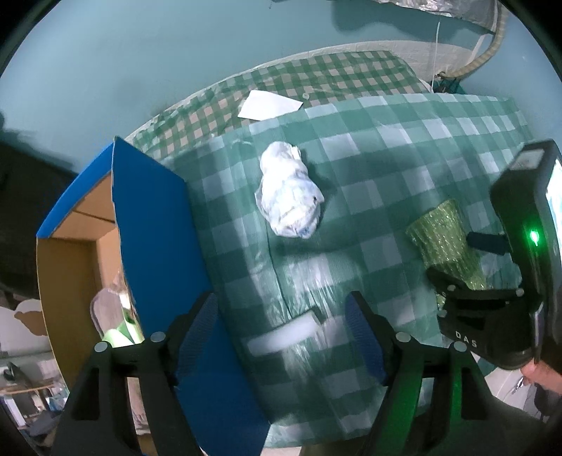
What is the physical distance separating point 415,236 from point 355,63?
749mm

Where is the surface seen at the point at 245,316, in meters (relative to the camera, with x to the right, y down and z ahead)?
(-0.033, 0.078, 0.196)

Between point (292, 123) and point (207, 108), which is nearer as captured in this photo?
point (292, 123)

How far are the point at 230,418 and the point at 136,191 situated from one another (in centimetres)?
18.9

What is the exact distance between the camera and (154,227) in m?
0.14

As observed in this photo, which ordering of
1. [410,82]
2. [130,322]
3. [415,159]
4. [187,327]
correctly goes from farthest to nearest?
[410,82]
[415,159]
[130,322]
[187,327]

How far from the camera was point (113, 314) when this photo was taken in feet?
0.64

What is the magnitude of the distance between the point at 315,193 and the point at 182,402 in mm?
168

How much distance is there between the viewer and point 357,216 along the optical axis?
0.634ft

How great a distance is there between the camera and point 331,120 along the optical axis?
21.1 centimetres

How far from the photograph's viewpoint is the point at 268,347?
0.581 ft

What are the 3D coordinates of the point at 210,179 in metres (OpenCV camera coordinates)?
(-0.076, -0.063, 0.224)

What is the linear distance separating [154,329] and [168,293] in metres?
0.03

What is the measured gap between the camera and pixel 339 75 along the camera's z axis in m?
0.57

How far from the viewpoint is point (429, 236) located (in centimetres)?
16.6

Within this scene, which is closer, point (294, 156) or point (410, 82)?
point (294, 156)

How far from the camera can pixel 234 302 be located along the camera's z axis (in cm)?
20.0

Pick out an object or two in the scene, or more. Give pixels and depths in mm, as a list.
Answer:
- blue box (158, 228): 149 mm
- crumpled white bag (289, 196): 156 mm
- white foam block (281, 333): 178 mm
- white sheet (268, 105): 587 mm
